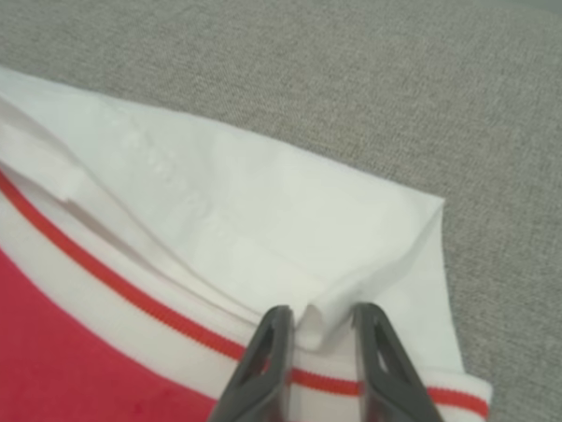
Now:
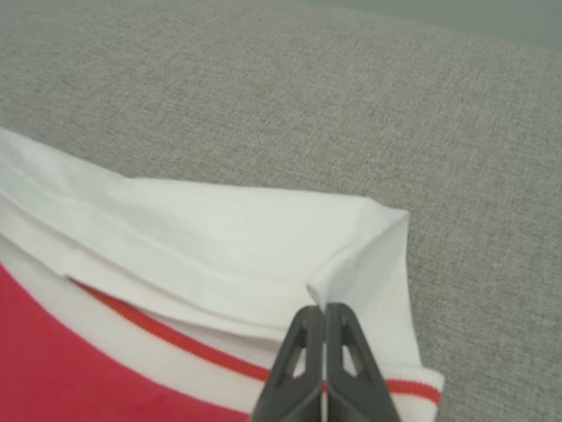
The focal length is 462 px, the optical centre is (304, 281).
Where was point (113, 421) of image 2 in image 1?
[108, 416]
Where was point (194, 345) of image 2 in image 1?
[203, 333]
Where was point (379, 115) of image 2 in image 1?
[412, 84]
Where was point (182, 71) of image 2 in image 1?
[195, 25]
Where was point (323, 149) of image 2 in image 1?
[350, 119]
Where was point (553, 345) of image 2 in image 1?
out of view
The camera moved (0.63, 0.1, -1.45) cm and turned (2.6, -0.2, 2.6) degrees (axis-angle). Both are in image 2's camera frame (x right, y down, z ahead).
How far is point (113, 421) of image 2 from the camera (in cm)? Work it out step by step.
Same point in image 1: (108, 416)
Lens distortion: small
Corrected for the turn = (108, 416) rotated by (-2.6, 0.2, -2.6) degrees = (114, 448)
Parallax in y = 448 - 421 = 27 px
Pixels from centre = 448 - 281 = 167 px
Depth = (focal length * move down - pixels from centre * move ahead) / parallax = (462 * 0.1 - 167 * (-1.45)) / 27 = (46.2 - (-242.15)) / 27 = 288.35 / 27 = 10.7 cm
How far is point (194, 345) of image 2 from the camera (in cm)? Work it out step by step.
Same point in image 1: (203, 333)
Lens distortion: small
Corrected for the turn = (203, 333) rotated by (-2.6, 0.2, -2.6) degrees = (207, 359)
Parallax in y = 359 - 345 = 14 px
Pixels from centre = 359 - 281 = 78 px
Depth = (focal length * move down - pixels from centre * move ahead) / parallax = (462 * 0.1 - 78 * (-1.45)) / 14 = (46.2 - (-113.1)) / 14 = 159.3 / 14 = 11.4 cm
